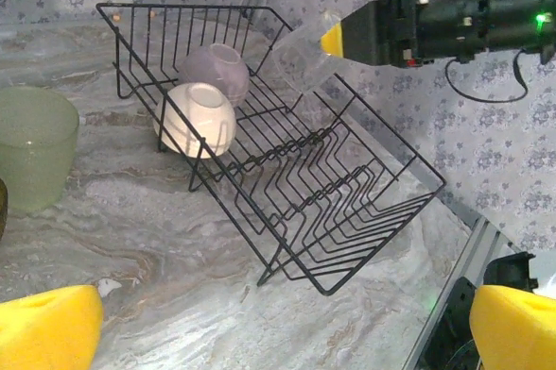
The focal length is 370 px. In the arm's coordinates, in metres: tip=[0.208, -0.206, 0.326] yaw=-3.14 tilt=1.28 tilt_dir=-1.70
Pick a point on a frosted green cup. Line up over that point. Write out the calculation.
Frosted green cup: at (26, 159)
Spot straight below the gripper: below the picture
Offset right in the picture ≈ -0.154 m
Offset up in the picture ≈ 0.186 m
Picture right, in the arm's axes = (cos(yaw), sin(yaw)) = (cos(-3.14), sin(-3.14)) = (-1.000, -0.002)
Picture up, in the arm's axes = (-sin(yaw), cos(yaw)) = (0.002, -1.000)
Move = offset right * picture right + offset up * picture up = -0.154 * (-1.000, -0.002) + 0.186 * (0.002, -1.000) = (0.154, -0.186) m
Goal = tip + move = (0.208, -0.206) + (0.154, -0.186) = (0.362, -0.392) m
Length of the move = sqrt(0.154^2 + (-0.186)^2) = 0.241 m
Lined up before moving (within 0.02 m)? 0.241 >= 0.02, so no
